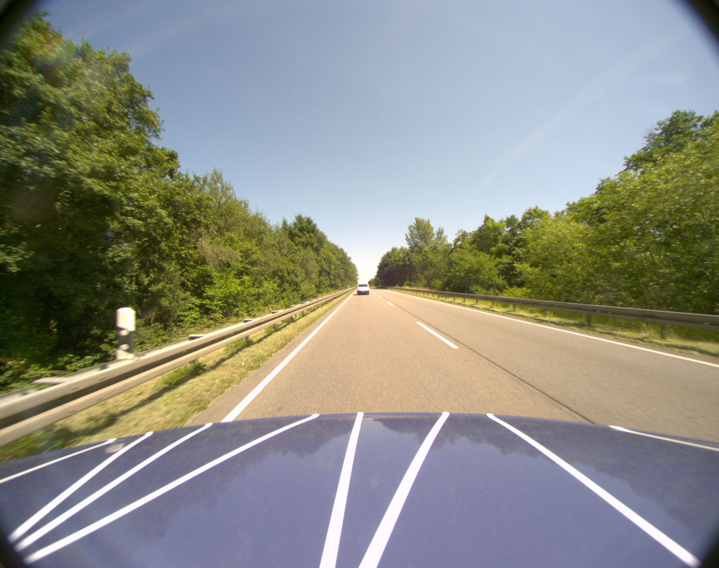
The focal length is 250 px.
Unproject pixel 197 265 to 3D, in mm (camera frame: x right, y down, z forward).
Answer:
(-8700, -1116, 13408)

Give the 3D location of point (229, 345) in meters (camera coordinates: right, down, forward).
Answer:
(-2.51, 1.12, 4.81)

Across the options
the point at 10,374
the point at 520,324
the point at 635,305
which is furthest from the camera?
the point at 635,305

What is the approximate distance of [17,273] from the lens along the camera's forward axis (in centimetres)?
474

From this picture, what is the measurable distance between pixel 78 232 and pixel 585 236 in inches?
716

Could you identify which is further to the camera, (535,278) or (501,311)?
(535,278)

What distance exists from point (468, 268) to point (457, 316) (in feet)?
54.1

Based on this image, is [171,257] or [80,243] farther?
[171,257]

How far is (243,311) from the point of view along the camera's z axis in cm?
1448

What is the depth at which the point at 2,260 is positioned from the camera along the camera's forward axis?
457 centimetres

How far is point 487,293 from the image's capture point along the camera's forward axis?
24699mm

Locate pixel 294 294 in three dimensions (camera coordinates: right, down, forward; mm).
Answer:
(-5783, 651, 22043)

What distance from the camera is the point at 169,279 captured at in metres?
10.2

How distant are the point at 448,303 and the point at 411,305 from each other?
124 inches

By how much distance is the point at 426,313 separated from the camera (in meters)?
13.3

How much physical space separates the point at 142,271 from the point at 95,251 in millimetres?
2598

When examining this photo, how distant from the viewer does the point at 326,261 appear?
39.4m

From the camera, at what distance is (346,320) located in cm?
1176

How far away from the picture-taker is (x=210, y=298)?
38.1 ft

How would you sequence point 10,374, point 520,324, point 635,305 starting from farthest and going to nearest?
point 635,305, point 520,324, point 10,374

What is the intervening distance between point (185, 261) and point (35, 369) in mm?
7879

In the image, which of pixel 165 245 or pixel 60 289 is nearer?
pixel 60 289

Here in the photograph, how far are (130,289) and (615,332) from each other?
1549 centimetres
